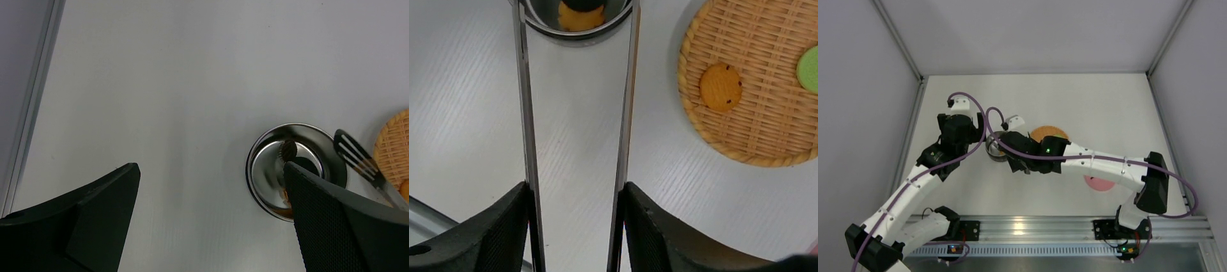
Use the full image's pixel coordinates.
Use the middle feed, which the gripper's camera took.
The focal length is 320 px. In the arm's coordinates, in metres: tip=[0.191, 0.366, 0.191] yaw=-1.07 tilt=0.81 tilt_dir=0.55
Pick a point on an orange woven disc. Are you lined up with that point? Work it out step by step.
Orange woven disc: pixel (768, 118)
Spot straight below the gripper: (585, 150)
Offset right in the image ≈ 0.172 m
Offset up in the image ≈ 0.033 m
Image right, in the arm's axes = (cos(yaw), sin(yaw)) = (cos(-1.07), sin(-1.07)) = (0.480, -0.877)
Image up, in the arm's axes = (-sin(yaw), cos(yaw)) = (0.877, 0.480)
Move = offset right * image right + offset up * image up = 0.172 * (0.480, -0.877) + 0.033 * (0.877, 0.480) = (0.112, -0.135) m
Goal = tip + move = (0.191, 0.366) + (0.112, -0.135) = (0.303, 0.231) m
Length of the move = sqrt(0.112^2 + (-0.135)^2) = 0.175 m
Lined up (within 0.02 m)? 0.175 >= 0.02, so no
